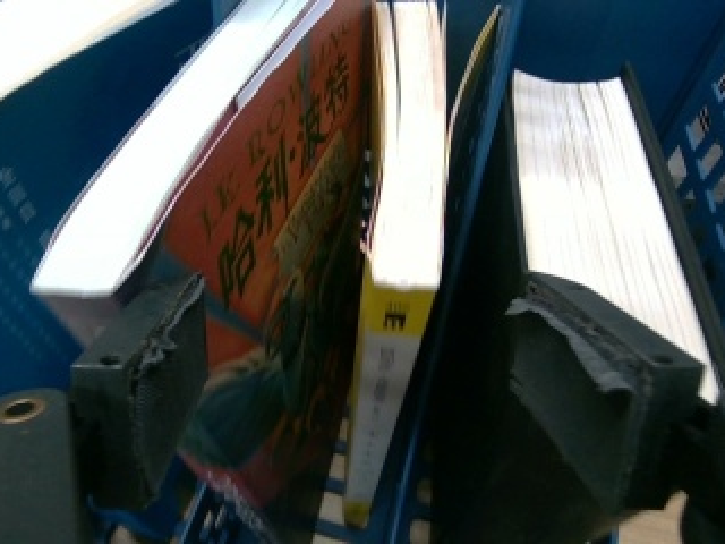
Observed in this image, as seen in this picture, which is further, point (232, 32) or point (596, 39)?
point (596, 39)

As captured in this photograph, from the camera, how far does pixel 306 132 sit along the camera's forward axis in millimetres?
160

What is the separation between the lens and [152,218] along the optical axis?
9.0cm

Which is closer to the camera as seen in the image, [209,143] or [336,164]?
[209,143]

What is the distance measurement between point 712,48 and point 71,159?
23.2 centimetres

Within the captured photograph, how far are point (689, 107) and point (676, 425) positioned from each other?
187 mm

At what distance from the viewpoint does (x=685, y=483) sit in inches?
2.67

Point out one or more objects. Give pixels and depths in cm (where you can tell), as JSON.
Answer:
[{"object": "thin yellow book", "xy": [399, 282]}, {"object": "orange paperback", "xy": [277, 261], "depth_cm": 15.5}, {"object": "thicker book", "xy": [592, 214], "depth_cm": 14.1}]

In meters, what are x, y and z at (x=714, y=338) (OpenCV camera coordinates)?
(0.077, 0.015, 0.115)

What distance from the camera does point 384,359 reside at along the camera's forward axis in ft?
0.43

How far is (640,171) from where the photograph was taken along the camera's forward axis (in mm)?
153

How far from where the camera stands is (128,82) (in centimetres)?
15.1

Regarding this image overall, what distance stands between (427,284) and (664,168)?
91 mm

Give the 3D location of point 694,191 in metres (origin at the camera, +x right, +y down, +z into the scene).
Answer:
(0.122, -0.030, 0.192)

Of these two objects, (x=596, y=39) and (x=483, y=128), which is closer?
(x=483, y=128)

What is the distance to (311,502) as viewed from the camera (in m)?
0.26

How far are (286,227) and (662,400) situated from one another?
0.12m

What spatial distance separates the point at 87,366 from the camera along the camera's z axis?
0.06 metres
